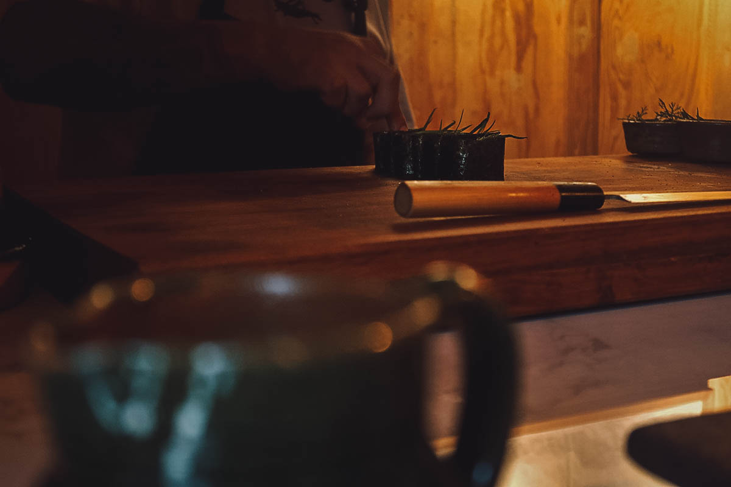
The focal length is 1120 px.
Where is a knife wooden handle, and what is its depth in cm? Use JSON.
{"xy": [493, 197], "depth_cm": 71.4}
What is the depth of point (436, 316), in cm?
48.1
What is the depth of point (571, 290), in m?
0.703
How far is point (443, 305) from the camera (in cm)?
48.3
